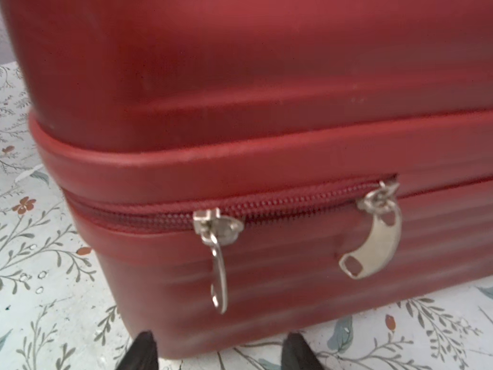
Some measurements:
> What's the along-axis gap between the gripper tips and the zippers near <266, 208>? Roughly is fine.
0.02 m
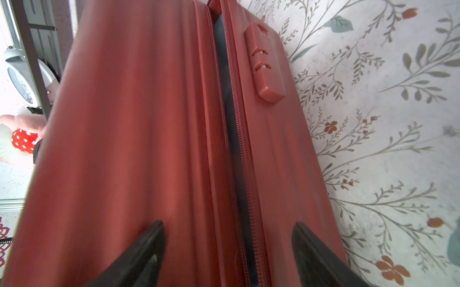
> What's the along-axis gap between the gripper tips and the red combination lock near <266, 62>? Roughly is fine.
0.09 m
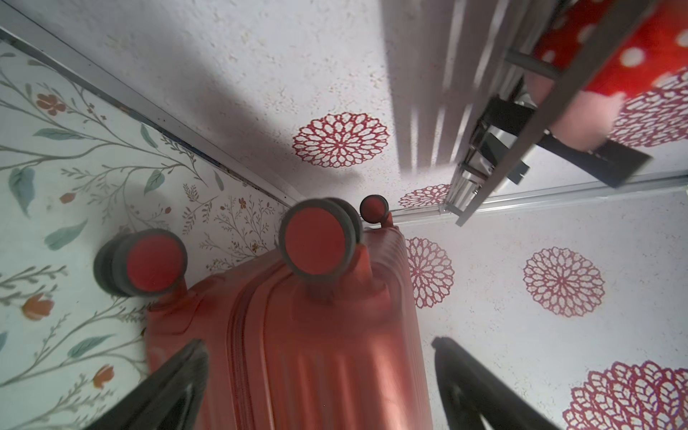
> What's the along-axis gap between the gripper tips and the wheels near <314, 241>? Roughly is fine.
0.07 m
